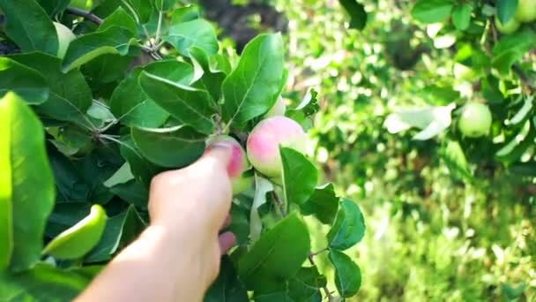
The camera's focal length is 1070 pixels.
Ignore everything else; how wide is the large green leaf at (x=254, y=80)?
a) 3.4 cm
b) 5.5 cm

b

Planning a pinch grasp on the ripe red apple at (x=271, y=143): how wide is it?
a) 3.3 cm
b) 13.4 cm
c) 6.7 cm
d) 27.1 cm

c

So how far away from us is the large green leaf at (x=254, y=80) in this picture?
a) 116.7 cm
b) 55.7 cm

a

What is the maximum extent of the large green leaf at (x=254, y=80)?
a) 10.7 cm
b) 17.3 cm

a

